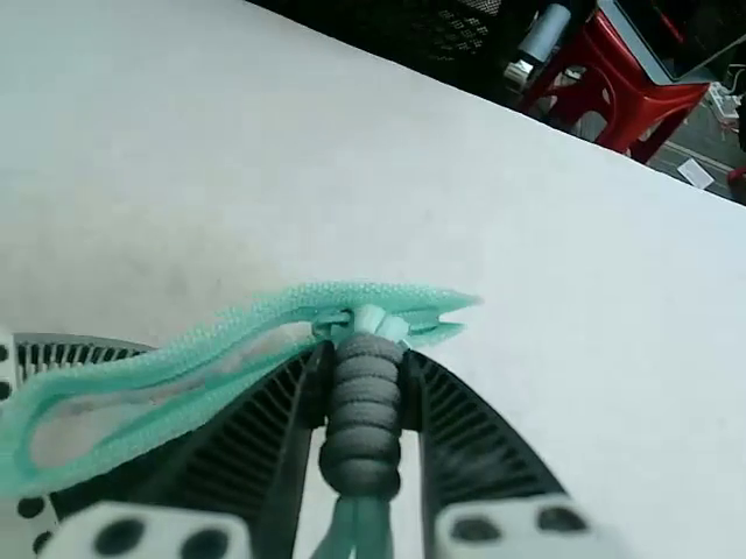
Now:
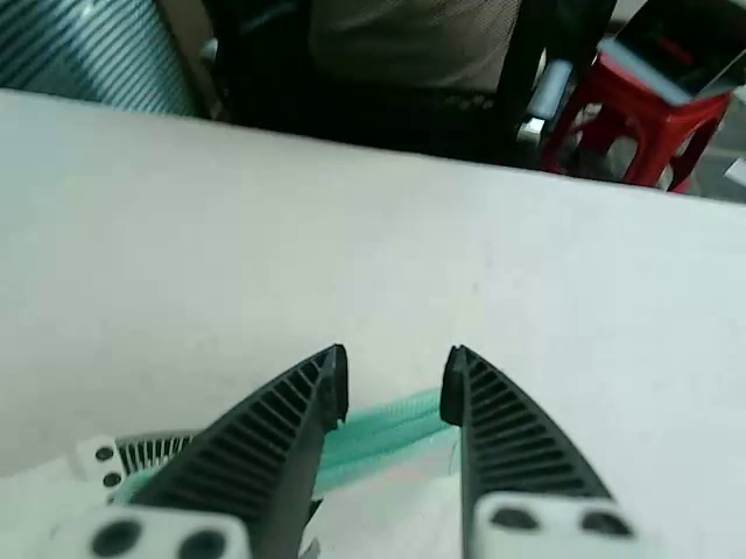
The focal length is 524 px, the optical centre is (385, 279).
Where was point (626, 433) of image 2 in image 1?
[561, 374]
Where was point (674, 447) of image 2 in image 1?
[603, 394]
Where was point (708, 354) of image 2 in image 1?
[654, 311]
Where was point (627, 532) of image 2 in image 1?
on the gripper
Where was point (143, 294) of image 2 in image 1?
[55, 129]
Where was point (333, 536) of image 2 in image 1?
hidden
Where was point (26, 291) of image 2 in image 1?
out of view
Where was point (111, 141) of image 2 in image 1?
out of view
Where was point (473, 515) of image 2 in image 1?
on the gripper
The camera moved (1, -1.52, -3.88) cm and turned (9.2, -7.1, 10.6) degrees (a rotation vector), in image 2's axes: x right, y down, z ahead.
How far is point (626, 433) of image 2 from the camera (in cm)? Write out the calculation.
In image 1: (561, 374)
Lens distortion: small
With the camera's turn undone = (561, 374) rotated by (-9.2, 7.1, -10.6) degrees = (670, 427)
Shift in x = 670 - 626 = 44 px
Pixels from centre = 670 - 385 = 285 px
Depth = (focal length * move right - pixels from centre * move ahead) / shift = (524 * 1 - 285 * (-3.88)) / 44 = (524 - (-1105.8)) / 44 = 1629.8 / 44 = 37.0 cm
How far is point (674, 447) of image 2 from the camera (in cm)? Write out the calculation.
In image 1: (603, 394)
Lens distortion: small
With the camera's turn undone = (603, 394) rotated by (-9.2, 7.1, -10.6) degrees = (724, 442)
Shift in x = 724 - 674 = 50 px
Pixels from centre = 724 - 385 = 339 px
Depth = (focal length * move right - pixels from centre * move ahead) / shift = (524 * 1 - 339 * (-3.88)) / 50 = (524 - (-1315.32)) / 50 = 1839.32 / 50 = 36.8 cm
